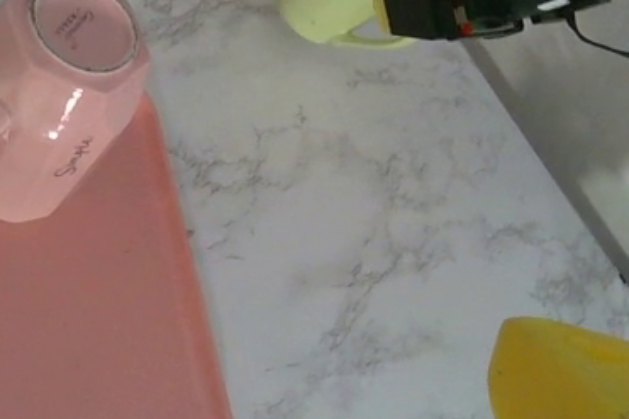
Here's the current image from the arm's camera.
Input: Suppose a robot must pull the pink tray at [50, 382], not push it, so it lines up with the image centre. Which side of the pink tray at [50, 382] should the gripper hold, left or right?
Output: right
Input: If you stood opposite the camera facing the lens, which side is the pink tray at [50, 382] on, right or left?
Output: right
